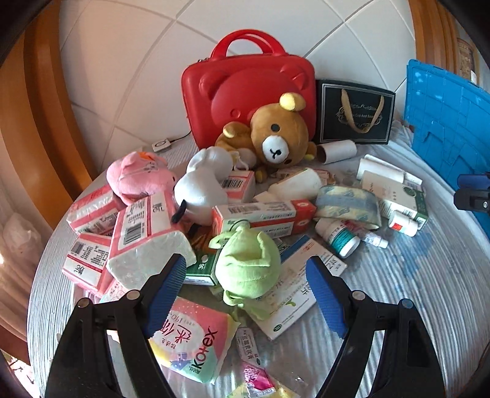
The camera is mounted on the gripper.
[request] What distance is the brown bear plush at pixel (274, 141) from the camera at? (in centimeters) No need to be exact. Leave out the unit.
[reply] 28
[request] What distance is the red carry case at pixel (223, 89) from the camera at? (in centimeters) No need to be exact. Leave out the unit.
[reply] 31
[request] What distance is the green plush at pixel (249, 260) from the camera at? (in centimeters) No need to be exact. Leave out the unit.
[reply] 15
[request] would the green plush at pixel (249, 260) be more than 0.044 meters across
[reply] Yes.
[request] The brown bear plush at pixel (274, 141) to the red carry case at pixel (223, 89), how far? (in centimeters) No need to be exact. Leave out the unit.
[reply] 15
